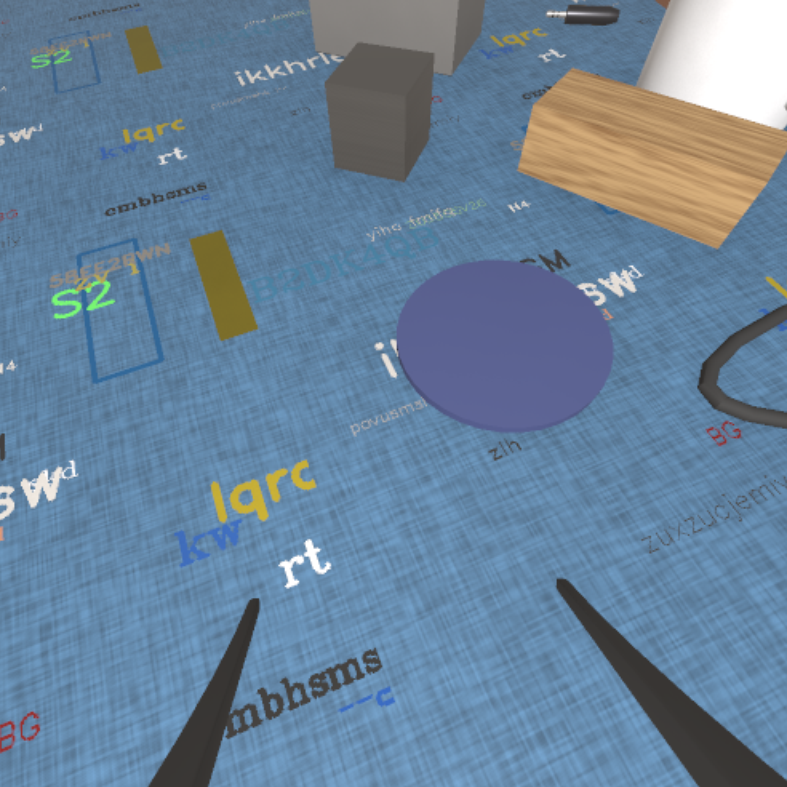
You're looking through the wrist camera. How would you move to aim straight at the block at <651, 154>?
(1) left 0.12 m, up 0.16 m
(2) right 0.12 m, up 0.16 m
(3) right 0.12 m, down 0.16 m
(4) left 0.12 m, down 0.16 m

(2) right 0.12 m, up 0.16 m

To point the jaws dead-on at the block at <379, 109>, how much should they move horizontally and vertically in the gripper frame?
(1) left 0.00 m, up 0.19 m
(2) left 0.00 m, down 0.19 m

(1) left 0.00 m, up 0.19 m

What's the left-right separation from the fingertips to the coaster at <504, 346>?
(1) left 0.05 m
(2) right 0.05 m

(2) right 0.05 m

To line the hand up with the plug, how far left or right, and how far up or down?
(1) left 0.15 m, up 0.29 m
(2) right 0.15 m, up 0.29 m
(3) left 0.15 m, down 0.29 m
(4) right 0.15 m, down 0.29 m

(2) right 0.15 m, up 0.29 m

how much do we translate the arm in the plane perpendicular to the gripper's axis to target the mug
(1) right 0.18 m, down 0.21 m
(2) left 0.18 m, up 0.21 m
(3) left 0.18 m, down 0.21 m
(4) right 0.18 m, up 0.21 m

(4) right 0.18 m, up 0.21 m

